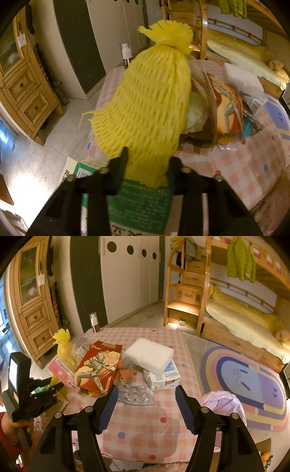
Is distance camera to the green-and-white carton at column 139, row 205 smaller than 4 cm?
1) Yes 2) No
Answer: 2) No
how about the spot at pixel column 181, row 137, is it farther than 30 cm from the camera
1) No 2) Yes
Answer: 1) No
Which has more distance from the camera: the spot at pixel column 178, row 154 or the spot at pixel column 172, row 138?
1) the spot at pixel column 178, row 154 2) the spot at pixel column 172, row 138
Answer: 1) the spot at pixel column 178, row 154
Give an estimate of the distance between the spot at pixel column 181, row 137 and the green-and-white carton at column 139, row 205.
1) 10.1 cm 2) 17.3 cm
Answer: 1) 10.1 cm
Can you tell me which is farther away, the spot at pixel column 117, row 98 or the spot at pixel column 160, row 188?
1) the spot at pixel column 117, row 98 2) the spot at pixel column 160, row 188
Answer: 1) the spot at pixel column 117, row 98
